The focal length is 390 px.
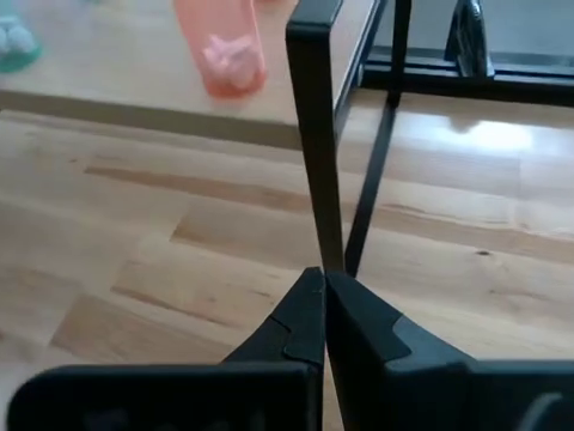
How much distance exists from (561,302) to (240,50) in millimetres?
231

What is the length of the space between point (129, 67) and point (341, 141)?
0.203 m

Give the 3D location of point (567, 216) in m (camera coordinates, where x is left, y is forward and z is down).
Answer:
(-0.190, 0.258, 0.000)

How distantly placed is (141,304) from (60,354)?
2.25 inches

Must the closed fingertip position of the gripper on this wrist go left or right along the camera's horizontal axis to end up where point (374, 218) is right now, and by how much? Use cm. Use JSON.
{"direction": "right", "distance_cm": 5.1}

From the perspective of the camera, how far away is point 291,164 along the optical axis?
0.313 m

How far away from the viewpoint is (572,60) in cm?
31.6

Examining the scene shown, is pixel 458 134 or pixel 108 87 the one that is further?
pixel 458 134

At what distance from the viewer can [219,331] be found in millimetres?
241

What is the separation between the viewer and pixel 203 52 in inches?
4.69

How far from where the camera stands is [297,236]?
274mm

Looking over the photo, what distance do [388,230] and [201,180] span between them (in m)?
0.152

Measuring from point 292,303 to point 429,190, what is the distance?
0.230 m

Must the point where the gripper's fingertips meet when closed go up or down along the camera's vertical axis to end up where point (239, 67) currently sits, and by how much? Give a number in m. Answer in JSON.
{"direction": "up", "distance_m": 0.065}

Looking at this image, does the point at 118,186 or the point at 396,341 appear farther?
the point at 118,186

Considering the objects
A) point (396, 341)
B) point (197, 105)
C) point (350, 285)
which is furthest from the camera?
point (197, 105)

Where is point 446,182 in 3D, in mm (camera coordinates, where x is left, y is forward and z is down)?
(-118, 285, -24)

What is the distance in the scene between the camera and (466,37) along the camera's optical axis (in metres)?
0.320

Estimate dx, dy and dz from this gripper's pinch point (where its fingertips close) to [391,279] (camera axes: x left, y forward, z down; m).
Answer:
(-0.055, 0.138, 0.022)

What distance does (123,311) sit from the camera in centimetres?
25.7

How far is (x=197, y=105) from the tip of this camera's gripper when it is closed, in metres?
0.070

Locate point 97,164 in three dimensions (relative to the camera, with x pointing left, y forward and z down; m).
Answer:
(0.166, 0.340, -0.045)

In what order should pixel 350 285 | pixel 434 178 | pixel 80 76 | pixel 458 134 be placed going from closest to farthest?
pixel 350 285
pixel 80 76
pixel 434 178
pixel 458 134

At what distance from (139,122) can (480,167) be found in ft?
0.819

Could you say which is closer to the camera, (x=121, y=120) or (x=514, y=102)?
(x=121, y=120)

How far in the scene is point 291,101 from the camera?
0.401ft

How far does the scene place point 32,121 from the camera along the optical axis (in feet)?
1.278
